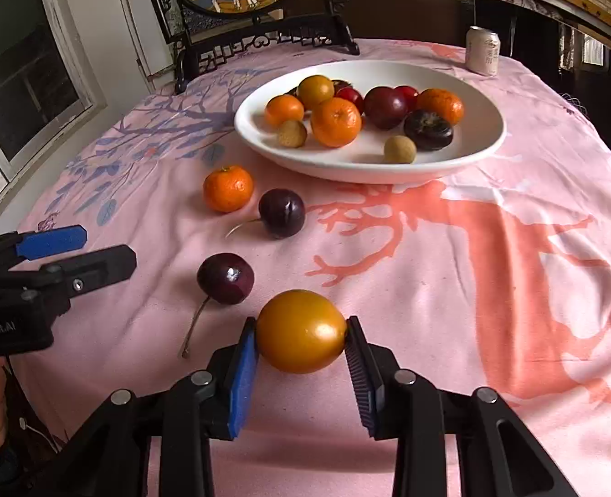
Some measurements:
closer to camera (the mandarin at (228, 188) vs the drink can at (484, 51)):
The mandarin
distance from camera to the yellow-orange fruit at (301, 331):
4.0 in
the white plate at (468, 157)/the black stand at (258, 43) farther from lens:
The black stand
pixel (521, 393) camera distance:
3.6 in
